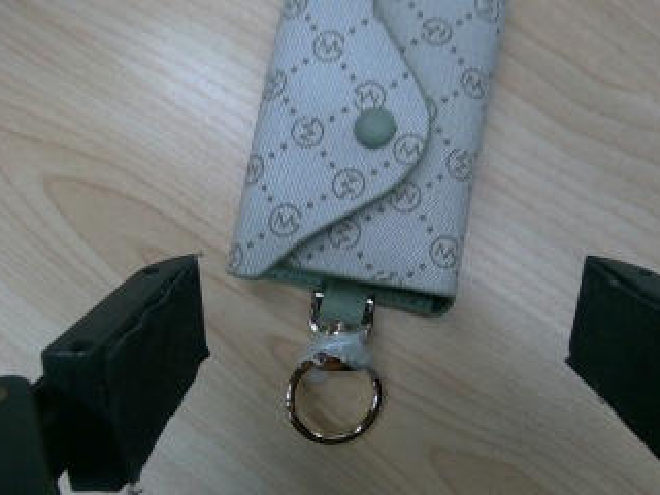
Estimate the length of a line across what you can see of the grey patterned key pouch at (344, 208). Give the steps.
True span ≈ 5.9 cm
Edges: (245, 191), (463, 230)
Apparent span = √((463 − 245)² + (230 − 191)²) = 221 px
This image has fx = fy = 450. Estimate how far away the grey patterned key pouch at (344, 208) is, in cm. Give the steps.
Distance from the camera = focal length × true span ÷ apparent span = 450 × 5.9 ÷ 221 = 12.0 cm
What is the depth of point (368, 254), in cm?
11.9
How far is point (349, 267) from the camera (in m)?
0.12
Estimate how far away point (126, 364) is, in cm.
6.6
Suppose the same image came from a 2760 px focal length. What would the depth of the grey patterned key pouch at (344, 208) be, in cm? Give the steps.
Distance from the camera = focal length × true span ÷ apparent span = 2760 × 5.9 ÷ 221 = 73.7 cm
